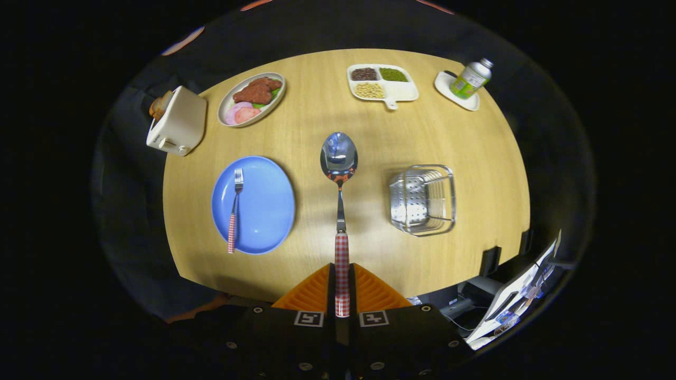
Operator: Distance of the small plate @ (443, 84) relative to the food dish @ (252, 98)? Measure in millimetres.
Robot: approx 495 millimetres
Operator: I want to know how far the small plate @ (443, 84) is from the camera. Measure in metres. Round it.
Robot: About 0.30 metres from the camera.
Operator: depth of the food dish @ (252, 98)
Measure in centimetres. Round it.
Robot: About 31 centimetres from the camera.
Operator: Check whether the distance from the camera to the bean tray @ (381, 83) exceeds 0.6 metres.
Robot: No
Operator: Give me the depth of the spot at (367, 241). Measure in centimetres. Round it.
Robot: I'd say 30 centimetres.
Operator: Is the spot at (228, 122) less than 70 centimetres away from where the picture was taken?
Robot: Yes
